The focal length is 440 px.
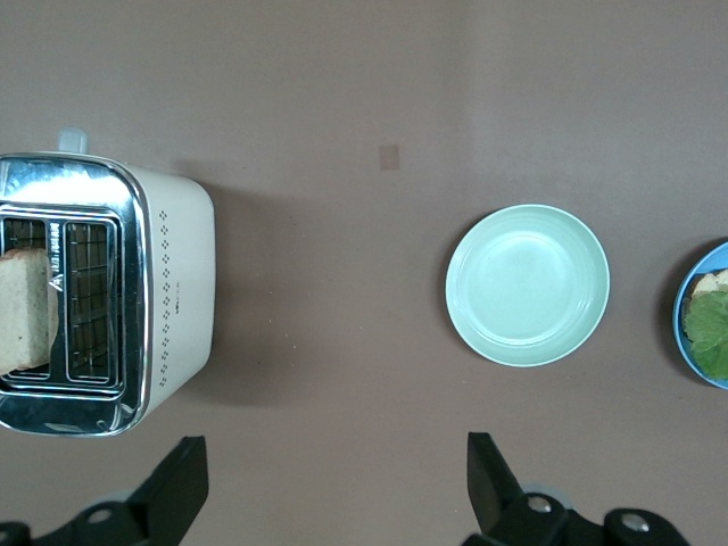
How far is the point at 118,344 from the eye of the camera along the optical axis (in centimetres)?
37.8

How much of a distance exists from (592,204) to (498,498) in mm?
513

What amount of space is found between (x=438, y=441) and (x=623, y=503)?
26.8 cm

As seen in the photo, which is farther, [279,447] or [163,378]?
[279,447]

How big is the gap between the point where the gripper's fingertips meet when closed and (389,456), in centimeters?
45.6

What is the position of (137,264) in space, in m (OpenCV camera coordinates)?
(-0.195, -0.011, 0.370)

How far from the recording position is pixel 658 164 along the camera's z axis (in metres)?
0.535

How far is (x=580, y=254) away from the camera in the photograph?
0.537 m

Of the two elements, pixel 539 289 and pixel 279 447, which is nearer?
pixel 539 289

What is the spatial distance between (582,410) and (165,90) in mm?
662

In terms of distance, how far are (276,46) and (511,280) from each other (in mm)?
399

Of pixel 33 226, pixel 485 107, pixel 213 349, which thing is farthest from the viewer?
pixel 213 349

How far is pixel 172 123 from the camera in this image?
1.742 ft

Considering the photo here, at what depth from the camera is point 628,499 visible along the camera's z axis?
590 mm

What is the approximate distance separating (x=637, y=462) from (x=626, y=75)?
495mm

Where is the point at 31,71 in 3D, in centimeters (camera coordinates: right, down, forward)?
(-40.2, -24.8, 52.4)

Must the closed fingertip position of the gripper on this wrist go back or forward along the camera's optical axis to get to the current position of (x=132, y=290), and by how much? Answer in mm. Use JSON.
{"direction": "forward", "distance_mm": 209}

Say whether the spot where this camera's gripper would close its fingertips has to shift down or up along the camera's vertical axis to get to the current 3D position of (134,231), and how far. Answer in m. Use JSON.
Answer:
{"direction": "up", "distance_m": 0.101}

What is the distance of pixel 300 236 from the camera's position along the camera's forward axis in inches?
21.56

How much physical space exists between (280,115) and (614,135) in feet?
1.332

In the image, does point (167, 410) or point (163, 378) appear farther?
point (167, 410)

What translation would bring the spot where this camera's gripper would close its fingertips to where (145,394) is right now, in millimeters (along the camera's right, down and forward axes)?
(-189, 42, 227)

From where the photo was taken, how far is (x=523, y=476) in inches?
23.06

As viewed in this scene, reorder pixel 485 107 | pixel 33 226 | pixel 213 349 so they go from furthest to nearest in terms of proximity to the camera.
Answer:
pixel 213 349 → pixel 485 107 → pixel 33 226

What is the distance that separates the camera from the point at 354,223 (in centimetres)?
54.5

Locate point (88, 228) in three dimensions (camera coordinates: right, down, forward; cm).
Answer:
(-24.0, -4.3, 37.6)

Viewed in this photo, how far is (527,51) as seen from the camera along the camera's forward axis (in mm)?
519
